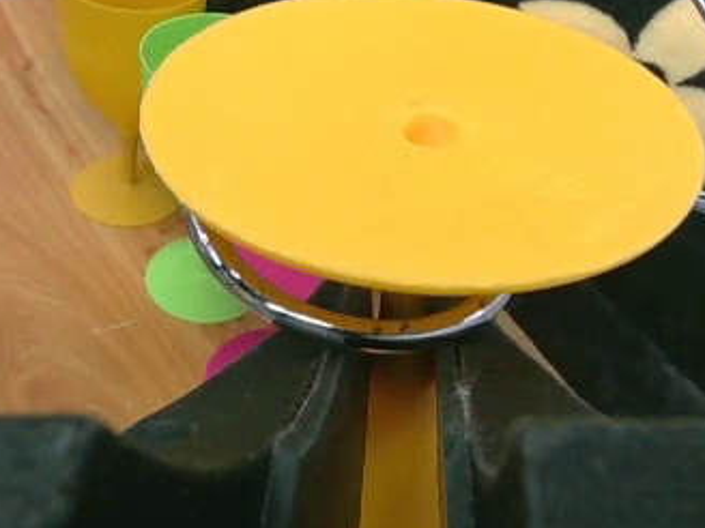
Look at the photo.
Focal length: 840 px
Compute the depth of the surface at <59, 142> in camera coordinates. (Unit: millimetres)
Depth: 614 millimetres.
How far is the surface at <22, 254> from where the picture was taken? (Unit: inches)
Around 21.1 inches.
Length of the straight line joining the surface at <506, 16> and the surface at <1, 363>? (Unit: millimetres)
About 418 millimetres, straight-line.
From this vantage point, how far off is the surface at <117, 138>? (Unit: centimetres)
It's roughly 62.7 centimetres from the lens.
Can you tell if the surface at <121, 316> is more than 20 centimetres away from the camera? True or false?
true
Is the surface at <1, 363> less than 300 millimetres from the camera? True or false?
false
